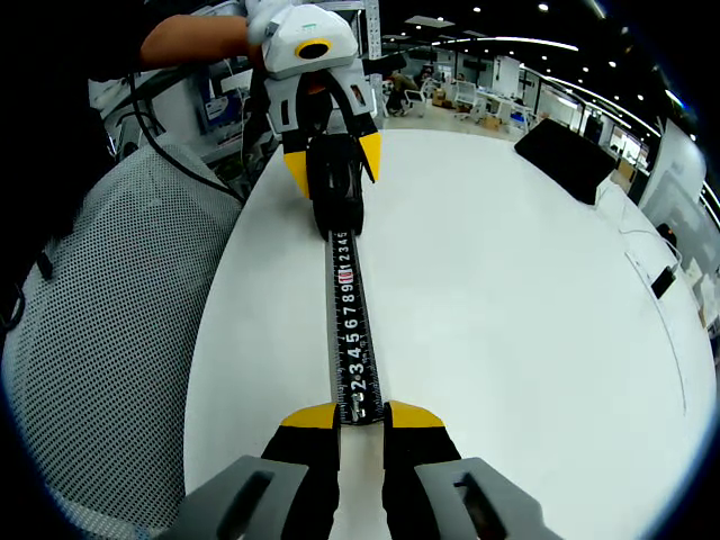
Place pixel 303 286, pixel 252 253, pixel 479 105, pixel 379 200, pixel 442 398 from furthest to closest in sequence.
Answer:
pixel 479 105 > pixel 379 200 > pixel 252 253 > pixel 303 286 > pixel 442 398

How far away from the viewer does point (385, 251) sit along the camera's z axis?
0.208 meters

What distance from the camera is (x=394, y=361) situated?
0.148 m

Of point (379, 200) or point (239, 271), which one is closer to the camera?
point (239, 271)

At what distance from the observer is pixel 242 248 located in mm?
225

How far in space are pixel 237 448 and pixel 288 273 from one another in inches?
5.69

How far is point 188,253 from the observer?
0.661ft

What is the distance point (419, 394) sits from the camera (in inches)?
5.24

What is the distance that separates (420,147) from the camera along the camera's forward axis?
367 millimetres

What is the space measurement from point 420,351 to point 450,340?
0.077ft

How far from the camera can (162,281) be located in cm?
16.6

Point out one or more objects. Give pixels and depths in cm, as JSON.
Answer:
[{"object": "numbered blade", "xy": [350, 325], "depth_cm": 15.2}]

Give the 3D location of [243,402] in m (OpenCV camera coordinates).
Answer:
(-0.079, 0.078, 0.131)

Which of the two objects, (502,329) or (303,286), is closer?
(502,329)

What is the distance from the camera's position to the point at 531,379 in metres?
0.128

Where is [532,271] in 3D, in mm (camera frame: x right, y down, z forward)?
(164, -14, 186)

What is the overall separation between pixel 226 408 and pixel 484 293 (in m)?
0.212

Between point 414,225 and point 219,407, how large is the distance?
231 millimetres
